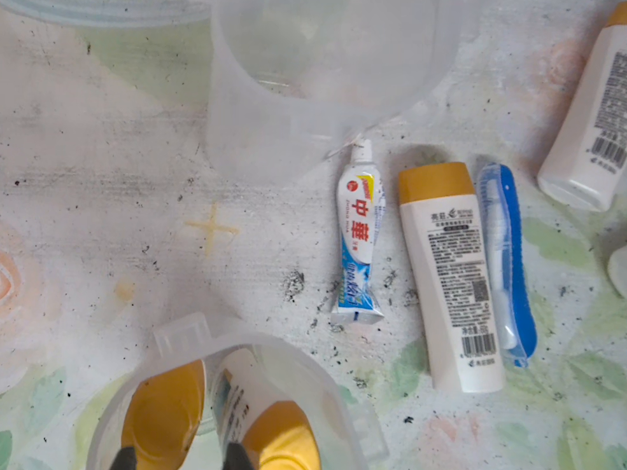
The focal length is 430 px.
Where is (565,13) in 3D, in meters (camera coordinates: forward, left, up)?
(0.330, -0.151, 0.132)

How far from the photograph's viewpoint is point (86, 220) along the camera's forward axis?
231 mm

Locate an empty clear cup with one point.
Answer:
[322, 38]

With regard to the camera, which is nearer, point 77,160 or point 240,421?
point 240,421

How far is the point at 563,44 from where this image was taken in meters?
0.327

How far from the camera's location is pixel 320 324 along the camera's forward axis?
10.49 inches

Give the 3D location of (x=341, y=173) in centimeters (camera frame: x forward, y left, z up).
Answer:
(27.9, -1.4, 3.6)

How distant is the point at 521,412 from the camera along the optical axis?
29.7 cm

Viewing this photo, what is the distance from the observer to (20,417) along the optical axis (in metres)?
0.210

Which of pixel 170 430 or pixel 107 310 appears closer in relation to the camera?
pixel 170 430

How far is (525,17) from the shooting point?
322mm

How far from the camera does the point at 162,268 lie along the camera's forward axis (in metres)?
0.242

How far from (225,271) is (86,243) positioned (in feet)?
0.280

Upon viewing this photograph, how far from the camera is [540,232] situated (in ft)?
1.021

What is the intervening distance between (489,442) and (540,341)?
6.3cm

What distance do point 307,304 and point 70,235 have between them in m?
0.147

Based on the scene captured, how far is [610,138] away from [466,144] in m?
0.068

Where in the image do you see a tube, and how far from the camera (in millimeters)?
[358,236], 260 millimeters

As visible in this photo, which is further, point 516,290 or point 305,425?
point 516,290
